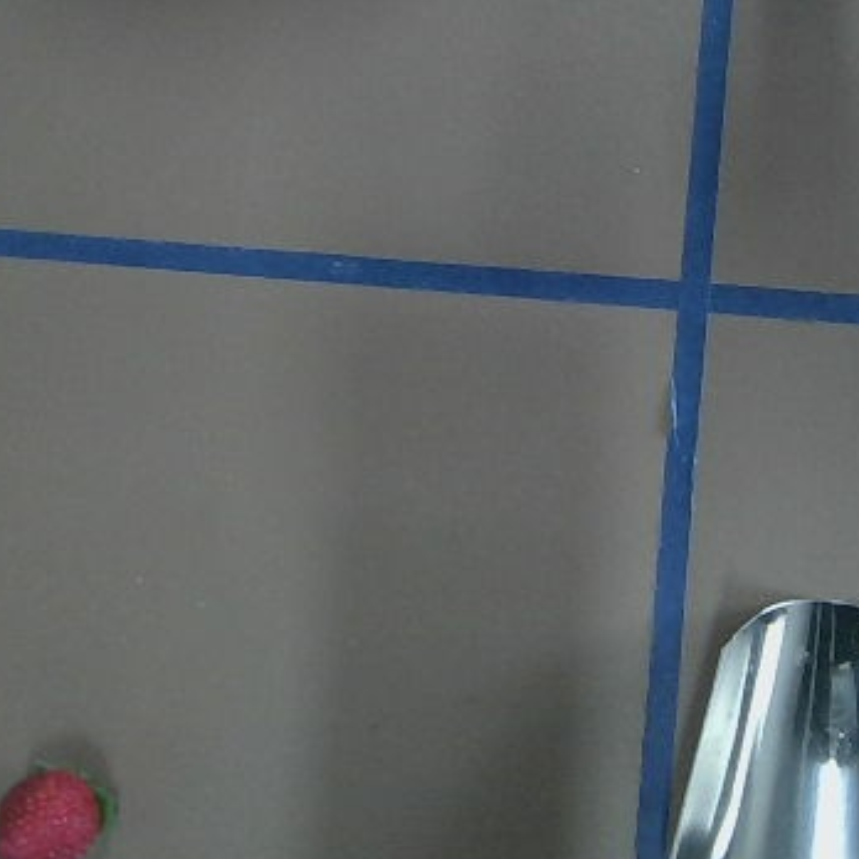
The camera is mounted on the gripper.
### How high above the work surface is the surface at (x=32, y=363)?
about 0.000 meters

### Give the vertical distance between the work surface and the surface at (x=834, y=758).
about 0.018 meters

